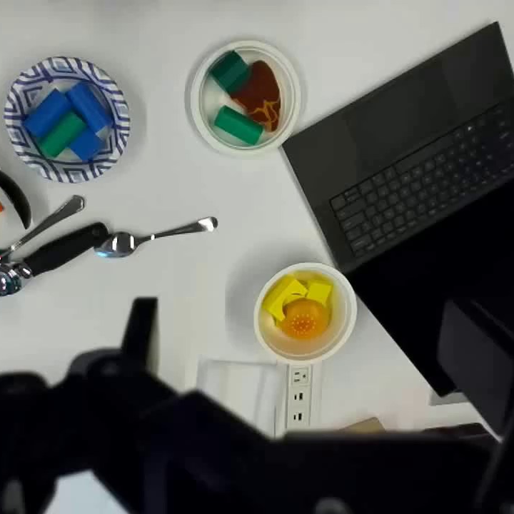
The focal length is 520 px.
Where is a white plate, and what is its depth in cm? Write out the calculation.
Position in the image: (196, 107)
Endpoints: (186, 97), (303, 97)
Size in pixels = 303 − 186 = 117 px
Physical size ≈ 15.5 cm
Depth = focal length × physical size / size in pixels = 520 × 15.5 / 117 = 68.9 cm
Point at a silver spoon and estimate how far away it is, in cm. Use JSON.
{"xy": [174, 232], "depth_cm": 74.4}
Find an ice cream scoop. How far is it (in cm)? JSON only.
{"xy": [53, 253], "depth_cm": 70.5}
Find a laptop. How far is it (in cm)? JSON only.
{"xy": [425, 150], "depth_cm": 76.9}
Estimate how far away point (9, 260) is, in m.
0.716
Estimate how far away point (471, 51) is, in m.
0.732
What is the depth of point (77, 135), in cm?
66.1
